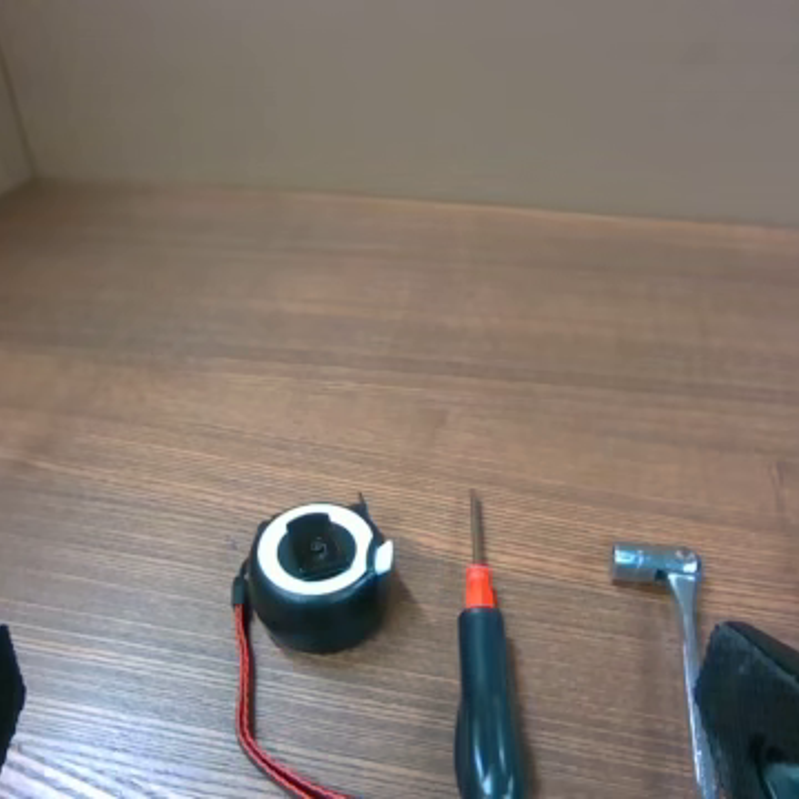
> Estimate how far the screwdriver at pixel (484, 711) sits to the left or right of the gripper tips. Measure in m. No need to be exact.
right 0.04 metres
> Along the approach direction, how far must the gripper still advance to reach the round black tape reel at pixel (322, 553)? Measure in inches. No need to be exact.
6 inches
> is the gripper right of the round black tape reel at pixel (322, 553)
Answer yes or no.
yes
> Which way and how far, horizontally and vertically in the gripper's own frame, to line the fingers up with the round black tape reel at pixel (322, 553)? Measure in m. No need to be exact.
left 0.02 metres and down 0.10 metres
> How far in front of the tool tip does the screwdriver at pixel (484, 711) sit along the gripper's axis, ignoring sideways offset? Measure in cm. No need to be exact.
10 centimetres
